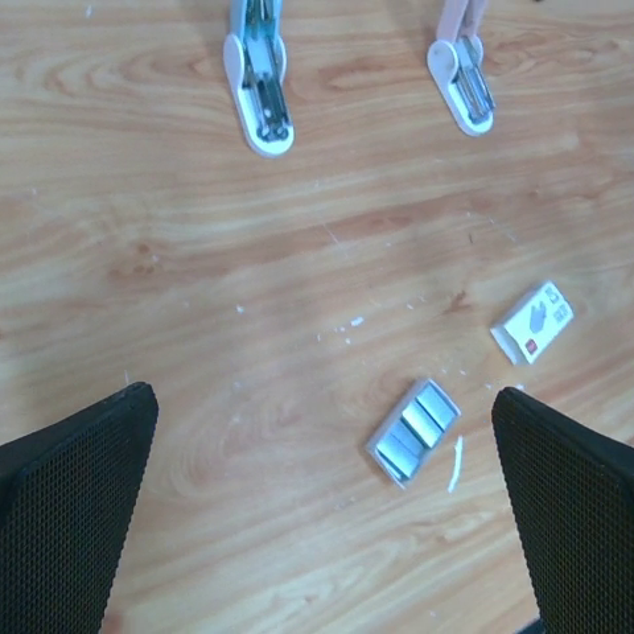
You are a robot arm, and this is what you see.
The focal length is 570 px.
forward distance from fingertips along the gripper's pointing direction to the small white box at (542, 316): 16.4 centimetres
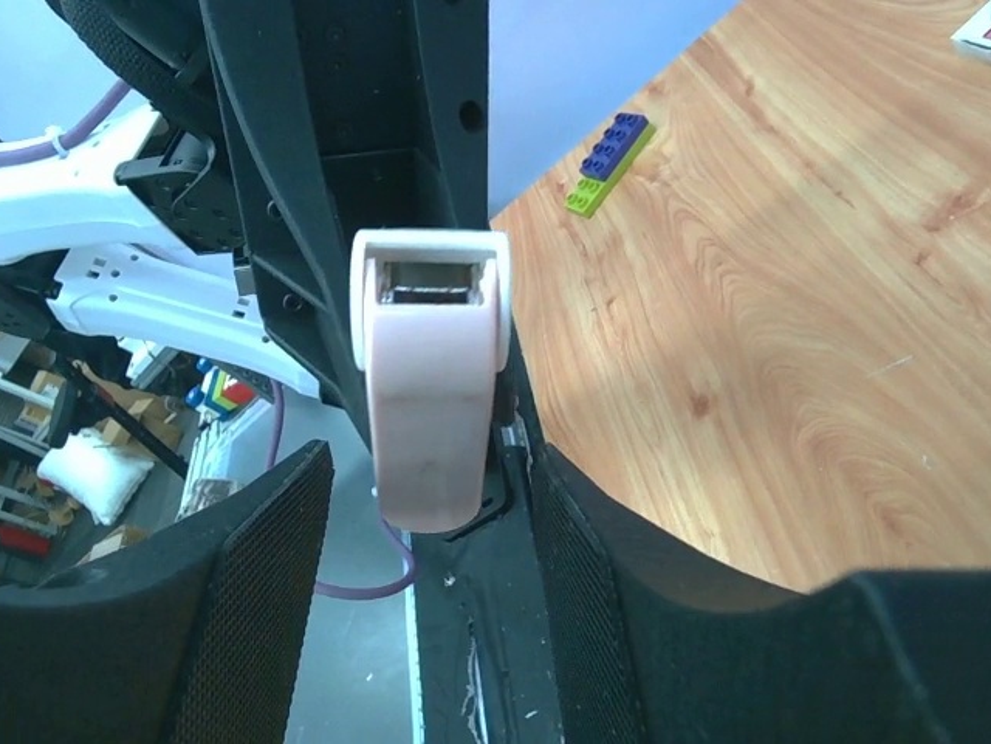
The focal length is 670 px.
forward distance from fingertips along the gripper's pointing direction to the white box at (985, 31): 30.9 centimetres
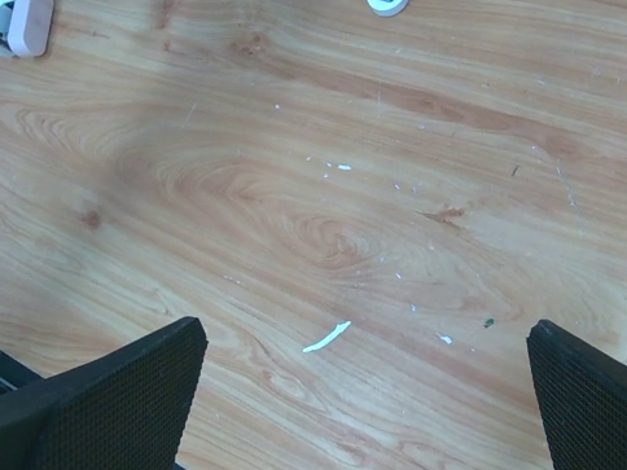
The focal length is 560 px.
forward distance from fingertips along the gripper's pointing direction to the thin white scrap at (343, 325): 10.2 centimetres
